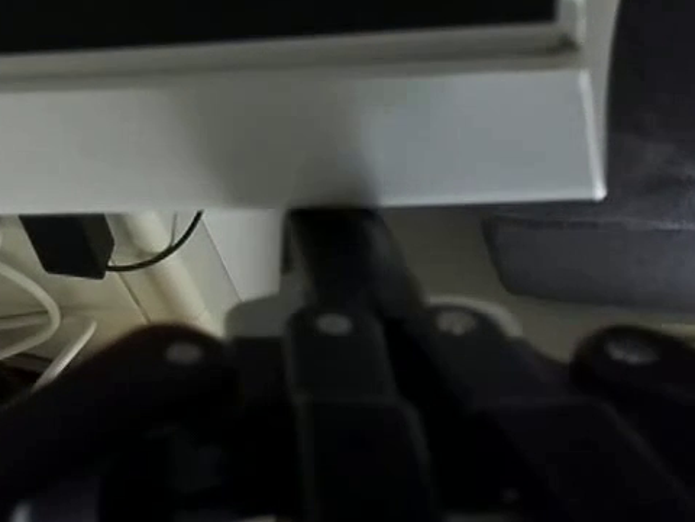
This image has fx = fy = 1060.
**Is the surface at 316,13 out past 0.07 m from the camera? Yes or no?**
yes

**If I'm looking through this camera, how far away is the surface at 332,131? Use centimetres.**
The surface at 332,131 sits about 15.1 cm away.

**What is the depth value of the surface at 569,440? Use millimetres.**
105 mm, roughly.

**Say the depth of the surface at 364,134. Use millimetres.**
The surface at 364,134 sits about 152 mm away.

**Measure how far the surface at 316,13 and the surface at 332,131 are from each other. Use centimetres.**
Roughly 1.8 cm in a straight line.

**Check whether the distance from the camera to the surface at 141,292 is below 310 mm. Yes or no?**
no

